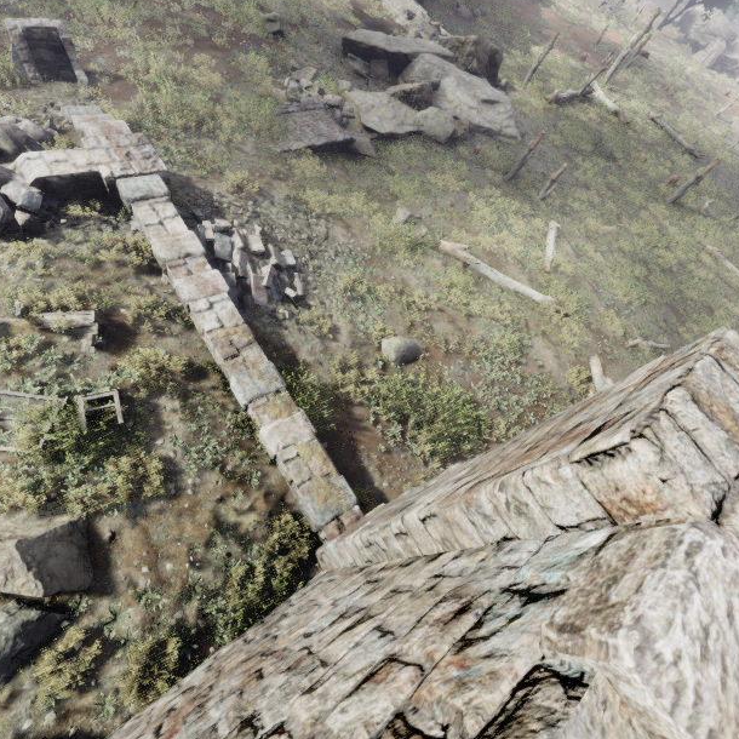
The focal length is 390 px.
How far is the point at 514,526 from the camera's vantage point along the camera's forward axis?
220 centimetres

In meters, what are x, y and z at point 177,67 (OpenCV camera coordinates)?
(-6.26, -9.87, 12.88)

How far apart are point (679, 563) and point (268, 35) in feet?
73.2

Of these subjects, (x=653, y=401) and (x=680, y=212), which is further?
(x=680, y=212)

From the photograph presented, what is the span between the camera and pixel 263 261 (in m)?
9.65

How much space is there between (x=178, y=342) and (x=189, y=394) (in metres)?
1.16

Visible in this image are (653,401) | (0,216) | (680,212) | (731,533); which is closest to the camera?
(731,533)

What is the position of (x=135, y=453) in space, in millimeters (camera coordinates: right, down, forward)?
(-3784, 1365, 6320)

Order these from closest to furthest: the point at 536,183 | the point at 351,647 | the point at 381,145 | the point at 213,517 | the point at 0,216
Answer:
the point at 351,647, the point at 213,517, the point at 0,216, the point at 381,145, the point at 536,183

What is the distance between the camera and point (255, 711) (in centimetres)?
234

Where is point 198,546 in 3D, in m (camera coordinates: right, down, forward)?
(-2.65, 2.75, 6.01)

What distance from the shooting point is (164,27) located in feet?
45.8

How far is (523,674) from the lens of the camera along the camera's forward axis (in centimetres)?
119

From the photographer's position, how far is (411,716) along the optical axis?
1.35 meters

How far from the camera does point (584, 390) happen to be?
1113 cm

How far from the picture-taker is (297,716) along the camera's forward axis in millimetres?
1914

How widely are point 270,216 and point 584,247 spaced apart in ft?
43.3

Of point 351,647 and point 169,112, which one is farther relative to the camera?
point 169,112

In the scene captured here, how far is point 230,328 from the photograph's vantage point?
7605 mm

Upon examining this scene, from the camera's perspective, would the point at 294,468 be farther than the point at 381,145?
No

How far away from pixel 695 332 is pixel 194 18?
924 inches

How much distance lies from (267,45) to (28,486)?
18.6m

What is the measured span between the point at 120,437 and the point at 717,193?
37.6 m
